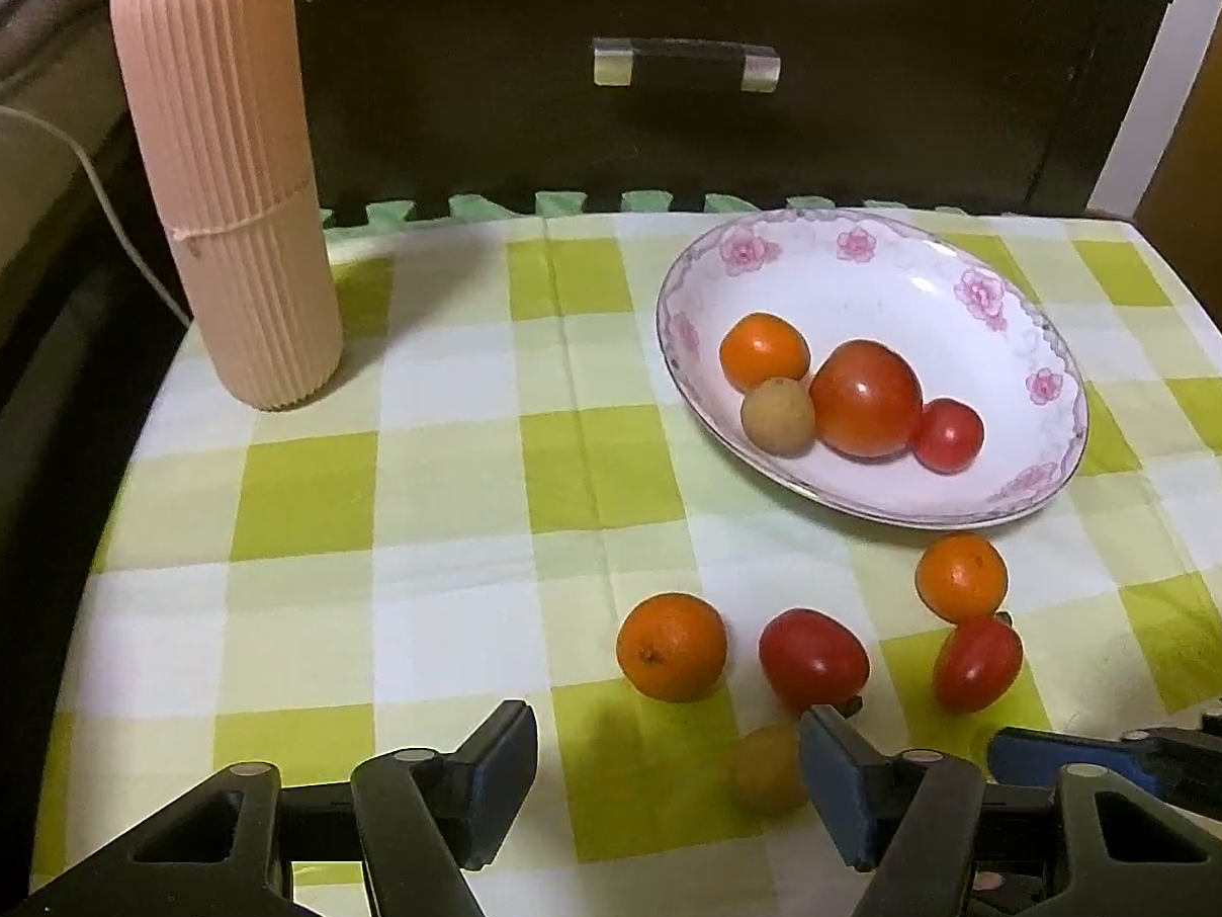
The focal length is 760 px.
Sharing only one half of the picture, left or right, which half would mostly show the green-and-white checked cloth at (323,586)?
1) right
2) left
2) left

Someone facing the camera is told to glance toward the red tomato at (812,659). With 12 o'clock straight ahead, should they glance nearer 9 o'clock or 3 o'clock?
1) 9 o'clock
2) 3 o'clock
1) 9 o'clock

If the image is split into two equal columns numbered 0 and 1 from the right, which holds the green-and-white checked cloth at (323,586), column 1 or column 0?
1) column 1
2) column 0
1) column 1

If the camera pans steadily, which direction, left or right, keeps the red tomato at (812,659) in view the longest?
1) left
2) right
2) right

